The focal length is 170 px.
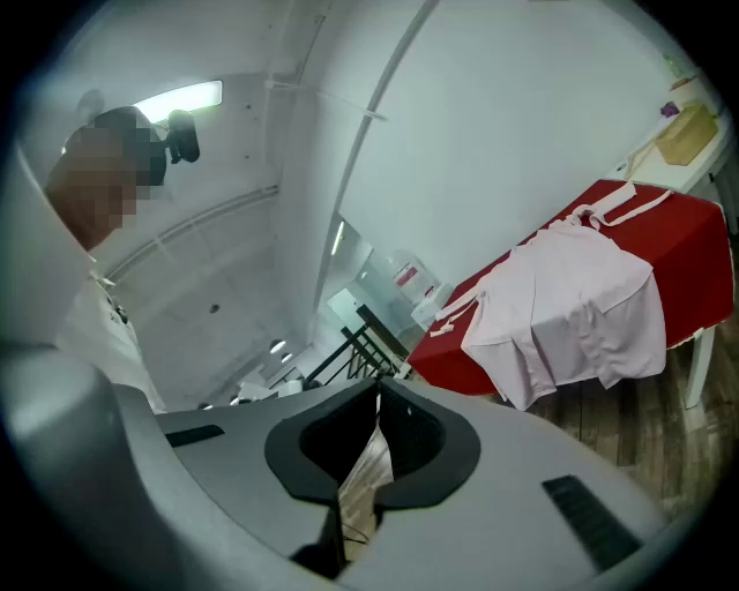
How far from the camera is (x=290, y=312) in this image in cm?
527.3

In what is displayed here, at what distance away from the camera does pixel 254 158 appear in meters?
1.586

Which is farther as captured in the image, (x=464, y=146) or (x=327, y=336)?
(x=327, y=336)

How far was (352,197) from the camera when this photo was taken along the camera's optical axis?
5.010 ft

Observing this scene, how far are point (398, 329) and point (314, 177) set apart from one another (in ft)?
12.772

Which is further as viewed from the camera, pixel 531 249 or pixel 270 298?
pixel 270 298

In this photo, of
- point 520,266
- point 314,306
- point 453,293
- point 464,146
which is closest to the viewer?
point 520,266

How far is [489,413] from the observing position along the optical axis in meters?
0.060

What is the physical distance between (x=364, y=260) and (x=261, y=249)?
7.791 feet

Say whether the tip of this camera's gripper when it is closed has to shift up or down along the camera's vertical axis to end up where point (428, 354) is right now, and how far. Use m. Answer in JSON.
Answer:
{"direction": "down", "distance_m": 0.212}

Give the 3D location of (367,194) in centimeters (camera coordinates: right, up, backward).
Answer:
(-8.7, 86.1, -139.4)

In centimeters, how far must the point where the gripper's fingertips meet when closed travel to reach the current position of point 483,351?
51.5

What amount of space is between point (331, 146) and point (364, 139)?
34.9cm

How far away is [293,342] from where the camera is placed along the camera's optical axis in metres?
5.399

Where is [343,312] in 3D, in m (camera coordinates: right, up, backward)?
(-0.962, -0.530, -4.817)

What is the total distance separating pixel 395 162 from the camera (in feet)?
3.537

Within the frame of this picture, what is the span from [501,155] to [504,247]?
54.0cm

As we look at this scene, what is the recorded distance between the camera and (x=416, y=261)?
137.0 centimetres

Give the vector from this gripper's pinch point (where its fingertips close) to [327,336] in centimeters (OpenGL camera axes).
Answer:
(-151.3, -124.8, -494.9)

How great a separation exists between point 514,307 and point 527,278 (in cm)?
15.0

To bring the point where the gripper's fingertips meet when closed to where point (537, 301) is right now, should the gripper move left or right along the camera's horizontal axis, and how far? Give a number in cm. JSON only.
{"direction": "right", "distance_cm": 44.6}

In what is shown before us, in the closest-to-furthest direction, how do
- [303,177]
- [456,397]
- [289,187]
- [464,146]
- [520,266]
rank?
[456,397], [520,266], [464,146], [303,177], [289,187]

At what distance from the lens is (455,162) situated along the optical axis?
845 mm

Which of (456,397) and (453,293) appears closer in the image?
(456,397)

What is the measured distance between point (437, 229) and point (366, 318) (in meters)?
1.795

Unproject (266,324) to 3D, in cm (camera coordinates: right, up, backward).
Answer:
(-353.2, -100.0, -492.0)

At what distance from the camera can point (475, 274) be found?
115.2 centimetres
